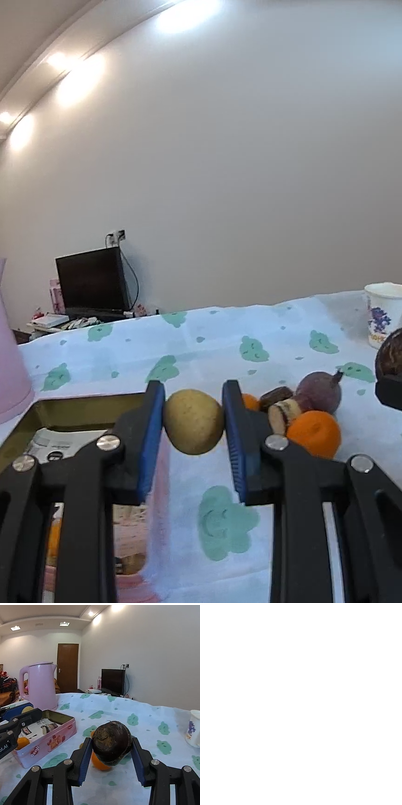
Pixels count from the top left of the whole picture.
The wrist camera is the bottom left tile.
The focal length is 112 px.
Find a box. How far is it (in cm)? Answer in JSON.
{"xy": [48, 743], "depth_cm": 22.6}
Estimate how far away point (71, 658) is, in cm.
393.5
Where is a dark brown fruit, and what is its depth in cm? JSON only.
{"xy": [112, 743], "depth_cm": 10.1}
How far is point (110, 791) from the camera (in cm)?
15.4
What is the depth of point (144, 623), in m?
1.326
